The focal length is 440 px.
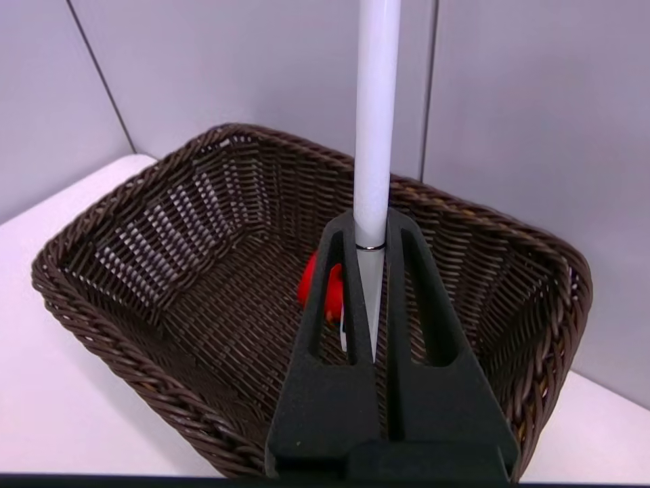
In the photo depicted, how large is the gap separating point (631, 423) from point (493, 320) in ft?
0.36

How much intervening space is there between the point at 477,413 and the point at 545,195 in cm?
21.3

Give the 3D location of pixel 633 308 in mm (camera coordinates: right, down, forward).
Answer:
(180, 37, 253)

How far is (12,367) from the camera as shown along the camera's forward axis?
13.32 inches

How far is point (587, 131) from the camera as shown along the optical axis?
0.696ft

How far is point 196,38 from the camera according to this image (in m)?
0.36

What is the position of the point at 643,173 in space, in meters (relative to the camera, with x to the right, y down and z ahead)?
(0.152, -0.034, 0.207)

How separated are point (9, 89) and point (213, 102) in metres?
0.22

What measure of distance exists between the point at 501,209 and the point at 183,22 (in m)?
0.29

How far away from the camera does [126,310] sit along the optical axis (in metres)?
0.32

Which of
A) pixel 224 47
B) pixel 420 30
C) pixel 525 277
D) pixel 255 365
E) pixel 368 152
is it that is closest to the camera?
pixel 368 152

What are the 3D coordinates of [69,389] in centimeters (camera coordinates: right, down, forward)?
(-18.8, 10.7, 32.1)

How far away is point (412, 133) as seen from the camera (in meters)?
0.28

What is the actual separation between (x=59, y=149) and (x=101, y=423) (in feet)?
1.10

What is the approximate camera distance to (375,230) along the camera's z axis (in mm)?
118

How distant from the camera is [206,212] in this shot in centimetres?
37.4

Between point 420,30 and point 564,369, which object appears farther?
point 420,30

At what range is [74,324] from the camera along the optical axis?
240 mm

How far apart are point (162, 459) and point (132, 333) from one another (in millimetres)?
86

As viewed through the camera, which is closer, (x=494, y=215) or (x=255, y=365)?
(x=494, y=215)

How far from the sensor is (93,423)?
0.988 feet

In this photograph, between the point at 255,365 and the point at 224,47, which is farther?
the point at 224,47

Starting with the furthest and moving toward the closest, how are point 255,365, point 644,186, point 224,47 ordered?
point 224,47
point 255,365
point 644,186
